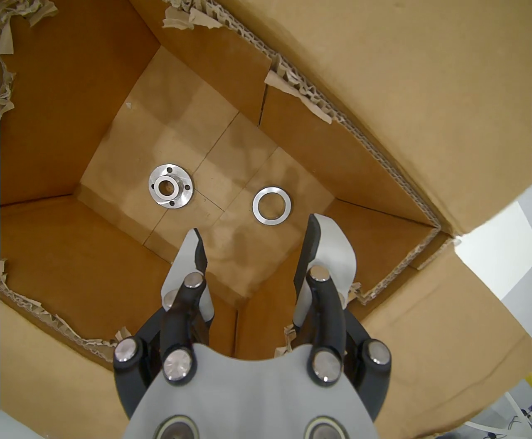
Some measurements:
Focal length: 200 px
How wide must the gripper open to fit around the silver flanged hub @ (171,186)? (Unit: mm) 58 mm.
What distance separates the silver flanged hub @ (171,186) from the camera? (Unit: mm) 268 mm.
